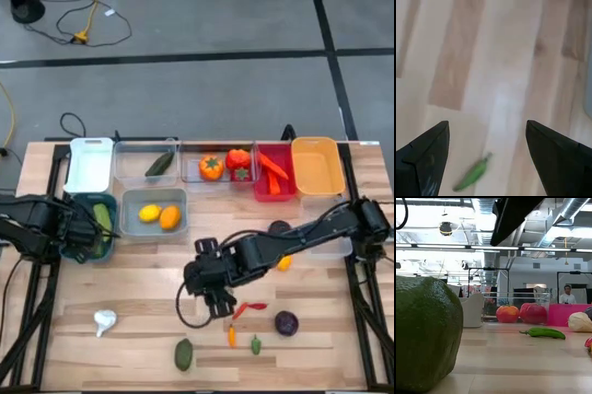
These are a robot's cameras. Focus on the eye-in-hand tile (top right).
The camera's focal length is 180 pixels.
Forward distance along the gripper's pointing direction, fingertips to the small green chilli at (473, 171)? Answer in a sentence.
The fingertips would draw even with the small green chilli at (473, 171) after a forward move of 9.0 centimeters.
